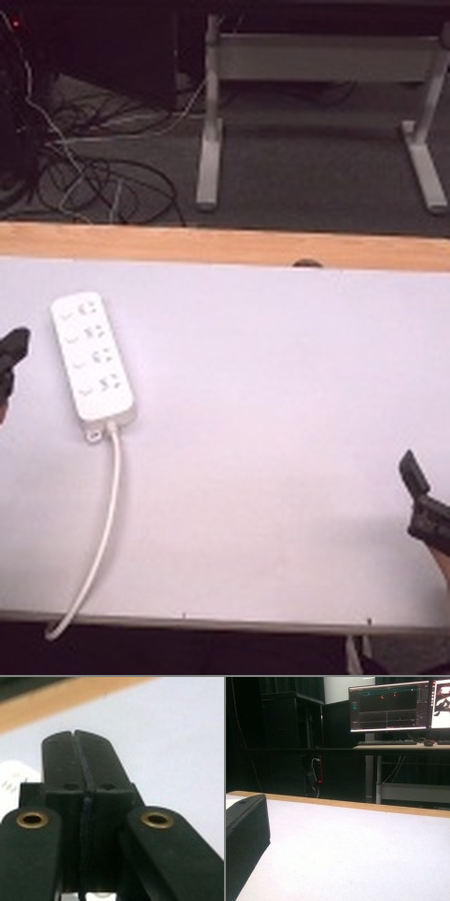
Taking depth into account, the surface at (221, 728) and the power strip at pixel (0, 796) are twenty-five centimetres apart.
The estimated depth of the surface at (104, 711) from the camera is forty-five centimetres.
In the depth comparison of the surface at (185, 772) and the power strip at pixel (0, 796), the closer one is the power strip at pixel (0, 796).
